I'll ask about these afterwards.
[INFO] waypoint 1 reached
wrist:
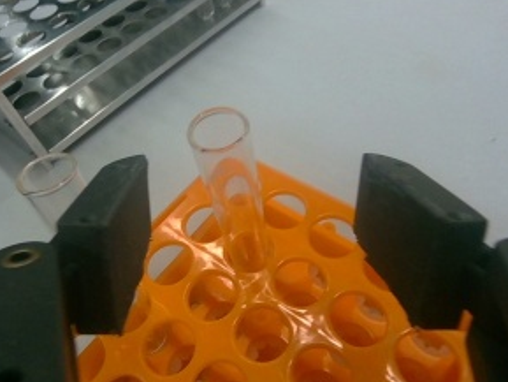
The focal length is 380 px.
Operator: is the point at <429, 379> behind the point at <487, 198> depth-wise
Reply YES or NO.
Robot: NO
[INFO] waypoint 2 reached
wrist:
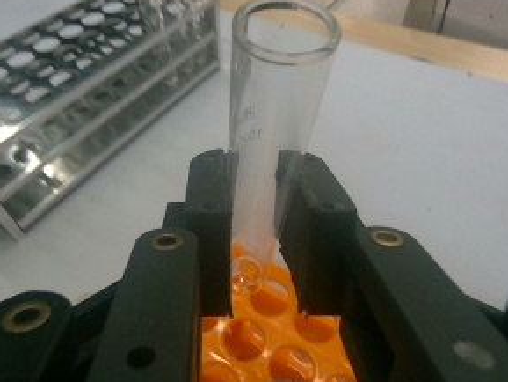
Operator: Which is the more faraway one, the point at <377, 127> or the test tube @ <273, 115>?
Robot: point at <377, 127>
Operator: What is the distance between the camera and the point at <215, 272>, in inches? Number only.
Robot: 3.2
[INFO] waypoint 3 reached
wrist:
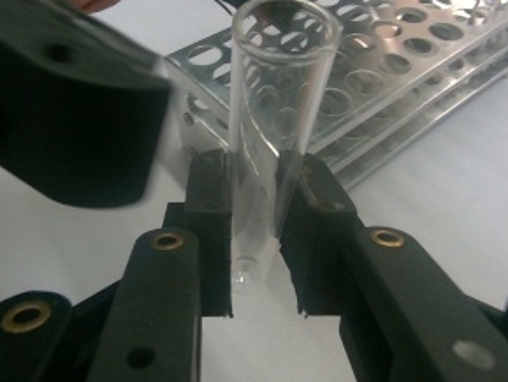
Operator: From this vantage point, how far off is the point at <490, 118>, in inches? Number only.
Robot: 11.2
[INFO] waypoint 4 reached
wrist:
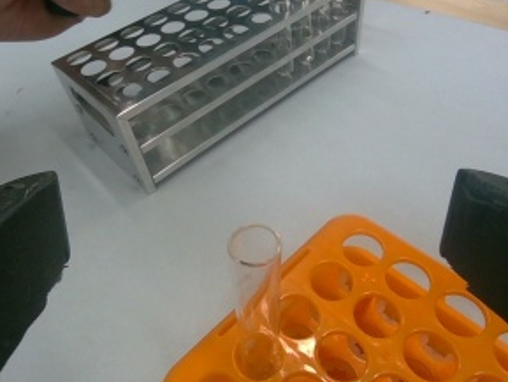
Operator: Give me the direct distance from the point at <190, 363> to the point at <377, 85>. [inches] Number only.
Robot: 11.0
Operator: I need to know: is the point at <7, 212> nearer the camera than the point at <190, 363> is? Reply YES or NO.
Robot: YES
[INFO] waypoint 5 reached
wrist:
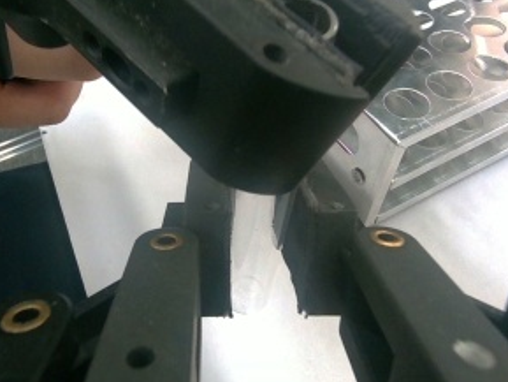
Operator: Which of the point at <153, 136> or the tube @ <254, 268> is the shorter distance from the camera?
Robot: tube @ <254, 268>
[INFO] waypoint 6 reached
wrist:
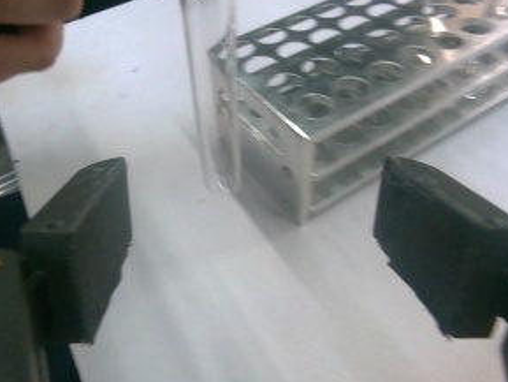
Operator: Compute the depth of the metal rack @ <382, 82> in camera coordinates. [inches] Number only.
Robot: 7.9
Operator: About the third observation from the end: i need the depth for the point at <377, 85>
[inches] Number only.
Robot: 13.3
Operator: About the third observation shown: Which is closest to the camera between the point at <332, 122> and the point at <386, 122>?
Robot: point at <332, 122>
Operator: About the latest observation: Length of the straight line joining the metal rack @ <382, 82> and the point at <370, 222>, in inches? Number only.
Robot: 3.2
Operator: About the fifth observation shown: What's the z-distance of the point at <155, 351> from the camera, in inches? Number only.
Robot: 1.9
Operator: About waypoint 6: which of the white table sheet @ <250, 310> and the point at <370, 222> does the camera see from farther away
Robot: point at <370, 222>
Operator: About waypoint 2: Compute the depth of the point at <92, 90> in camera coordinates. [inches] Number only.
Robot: 10.4
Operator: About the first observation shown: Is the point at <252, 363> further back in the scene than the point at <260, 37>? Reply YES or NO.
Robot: NO
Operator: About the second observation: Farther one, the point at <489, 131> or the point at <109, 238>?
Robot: point at <489, 131>
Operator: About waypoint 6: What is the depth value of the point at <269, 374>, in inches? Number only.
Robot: 7.2
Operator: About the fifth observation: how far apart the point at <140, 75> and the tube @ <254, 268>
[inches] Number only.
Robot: 2.4
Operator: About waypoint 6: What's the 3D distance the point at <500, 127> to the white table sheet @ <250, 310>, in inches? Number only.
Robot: 8.5
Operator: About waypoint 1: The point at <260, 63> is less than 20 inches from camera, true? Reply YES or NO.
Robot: YES
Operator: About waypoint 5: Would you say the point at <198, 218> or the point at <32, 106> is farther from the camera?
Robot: point at <32, 106>
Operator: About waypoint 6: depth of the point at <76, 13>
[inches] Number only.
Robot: 6.2
